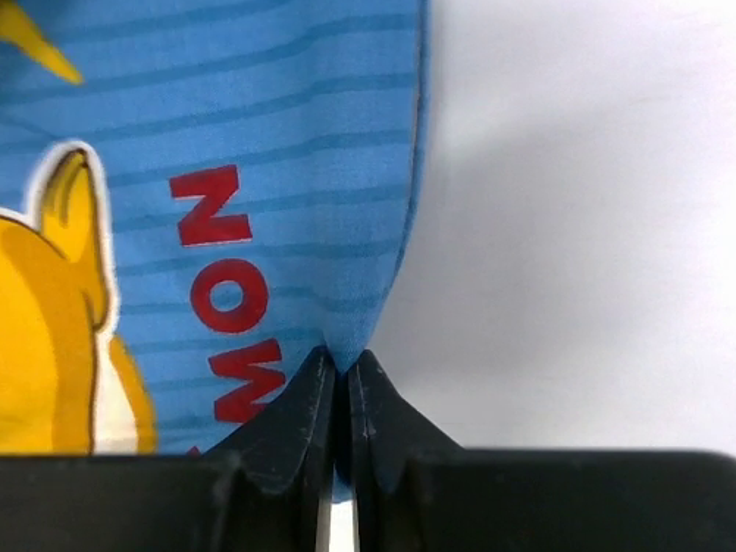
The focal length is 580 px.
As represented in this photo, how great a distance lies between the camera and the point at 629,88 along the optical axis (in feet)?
0.475

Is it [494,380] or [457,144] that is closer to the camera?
[457,144]

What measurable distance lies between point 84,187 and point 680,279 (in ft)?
0.512

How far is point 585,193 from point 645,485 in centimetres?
13.0

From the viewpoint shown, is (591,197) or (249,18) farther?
(591,197)

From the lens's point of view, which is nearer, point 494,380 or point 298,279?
point 298,279

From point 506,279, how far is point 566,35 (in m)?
0.062

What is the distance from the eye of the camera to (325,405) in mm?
105

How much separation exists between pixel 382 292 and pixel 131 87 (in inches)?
2.96

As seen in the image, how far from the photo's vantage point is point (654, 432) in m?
0.174

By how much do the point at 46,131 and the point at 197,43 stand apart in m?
0.042

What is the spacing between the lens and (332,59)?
0.126 meters

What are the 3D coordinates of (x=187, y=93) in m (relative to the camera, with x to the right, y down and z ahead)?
(-0.042, -0.042, 0.131)

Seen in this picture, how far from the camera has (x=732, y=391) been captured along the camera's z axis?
0.560ft

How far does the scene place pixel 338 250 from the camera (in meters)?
0.133

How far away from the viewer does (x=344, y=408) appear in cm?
12.2

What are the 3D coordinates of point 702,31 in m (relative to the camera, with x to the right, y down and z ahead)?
(0.080, -0.059, 0.142)

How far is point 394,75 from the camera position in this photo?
0.127 m

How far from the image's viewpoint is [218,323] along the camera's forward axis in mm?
142

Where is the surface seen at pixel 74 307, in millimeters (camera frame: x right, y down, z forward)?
(-74, 8, 142)

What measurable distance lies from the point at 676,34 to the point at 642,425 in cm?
10.7
